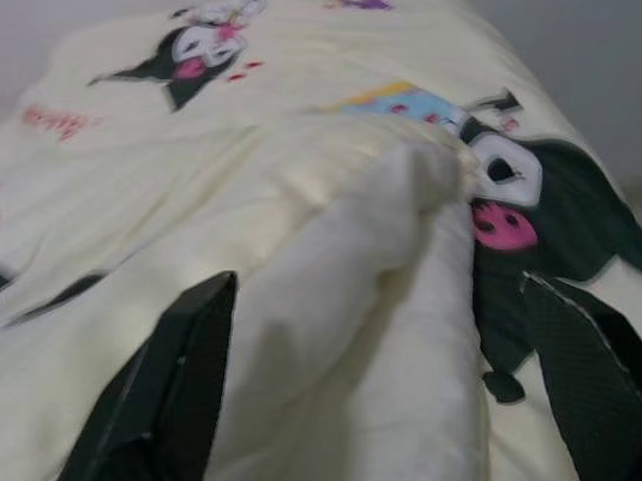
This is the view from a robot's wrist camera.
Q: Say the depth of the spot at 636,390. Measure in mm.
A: 71 mm
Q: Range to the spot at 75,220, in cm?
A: 29.5 cm
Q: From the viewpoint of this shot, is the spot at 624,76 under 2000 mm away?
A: yes
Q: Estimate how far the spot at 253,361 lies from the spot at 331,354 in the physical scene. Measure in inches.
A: 1.3 in
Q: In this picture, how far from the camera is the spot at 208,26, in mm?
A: 684 mm
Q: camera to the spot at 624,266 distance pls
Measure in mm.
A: 248 mm
